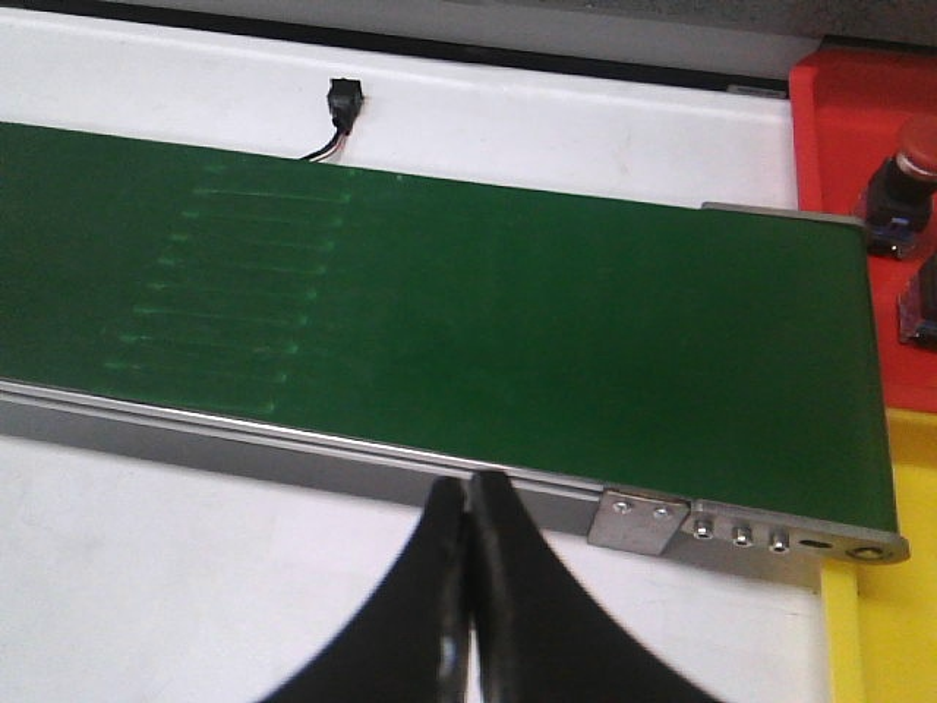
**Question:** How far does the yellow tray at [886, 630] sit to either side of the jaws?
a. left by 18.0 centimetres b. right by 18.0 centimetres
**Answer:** b

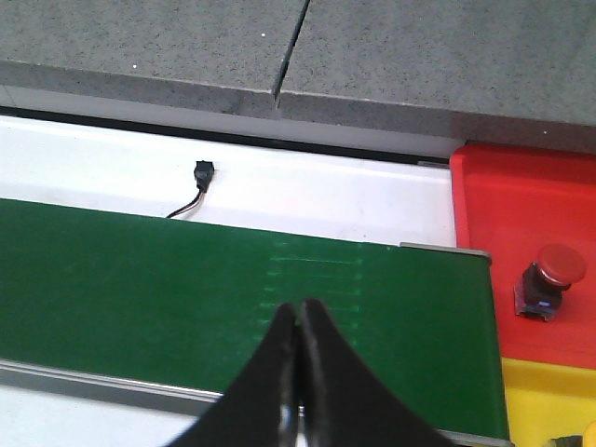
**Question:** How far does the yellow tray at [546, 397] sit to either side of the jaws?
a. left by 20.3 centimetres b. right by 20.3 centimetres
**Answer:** b

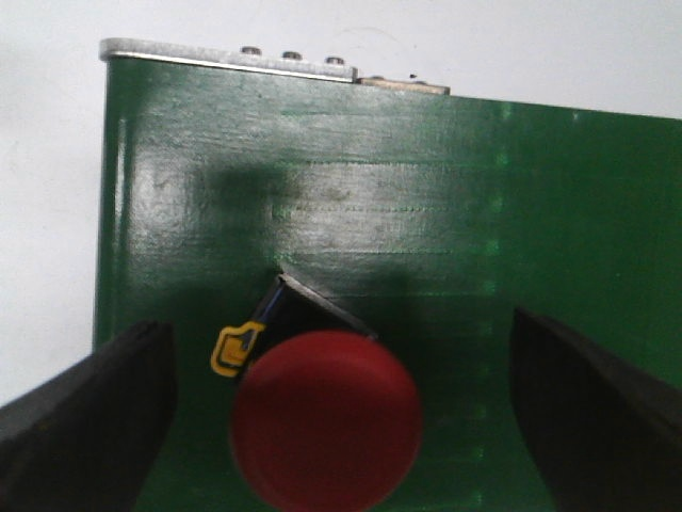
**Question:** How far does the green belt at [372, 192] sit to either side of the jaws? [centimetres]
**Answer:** right by 1.2 centimetres

